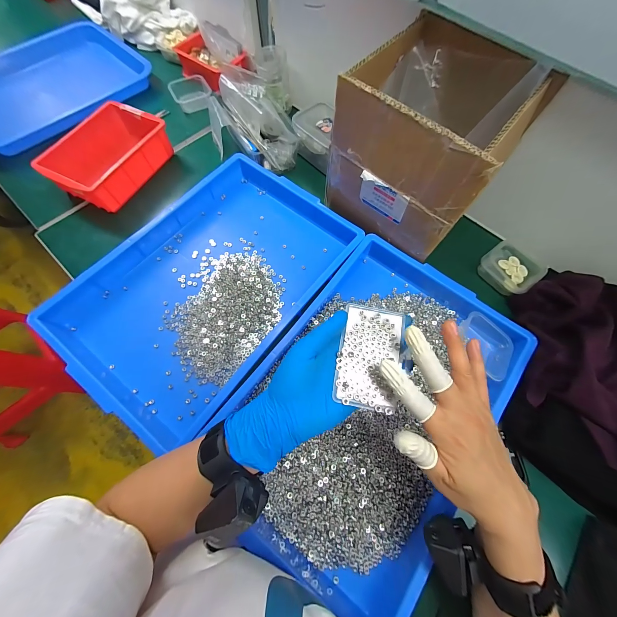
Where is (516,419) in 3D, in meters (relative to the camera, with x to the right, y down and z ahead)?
(0.284, 0.150, 0.354)

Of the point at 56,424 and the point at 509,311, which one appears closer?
the point at 509,311

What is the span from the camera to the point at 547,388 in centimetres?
34.0

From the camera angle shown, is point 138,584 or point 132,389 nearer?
point 138,584

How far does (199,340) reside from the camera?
394 mm

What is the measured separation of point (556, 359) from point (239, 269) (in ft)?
1.522

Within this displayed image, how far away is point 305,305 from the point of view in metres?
0.379

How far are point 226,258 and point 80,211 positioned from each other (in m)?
0.290

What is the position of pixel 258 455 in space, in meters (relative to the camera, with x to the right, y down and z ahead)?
(-0.044, 0.131, 0.231)

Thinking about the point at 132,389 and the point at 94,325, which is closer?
the point at 132,389

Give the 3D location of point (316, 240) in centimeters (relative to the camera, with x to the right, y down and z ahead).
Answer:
(1.4, -12.4, 47.3)

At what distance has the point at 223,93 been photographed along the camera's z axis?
49.6 cm

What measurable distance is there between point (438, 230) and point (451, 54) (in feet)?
0.764

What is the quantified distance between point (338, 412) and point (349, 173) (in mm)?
331

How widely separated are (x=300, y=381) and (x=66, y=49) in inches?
40.32

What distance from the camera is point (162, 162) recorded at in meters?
0.519

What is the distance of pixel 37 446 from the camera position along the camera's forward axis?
41.24 inches

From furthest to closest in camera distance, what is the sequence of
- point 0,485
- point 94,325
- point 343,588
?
point 0,485 → point 94,325 → point 343,588

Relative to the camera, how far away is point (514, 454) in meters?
0.356

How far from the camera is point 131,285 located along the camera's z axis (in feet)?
1.402

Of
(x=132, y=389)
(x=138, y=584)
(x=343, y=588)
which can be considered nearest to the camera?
(x=138, y=584)

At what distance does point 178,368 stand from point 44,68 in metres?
0.867

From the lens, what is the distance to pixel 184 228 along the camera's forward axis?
0.476 meters
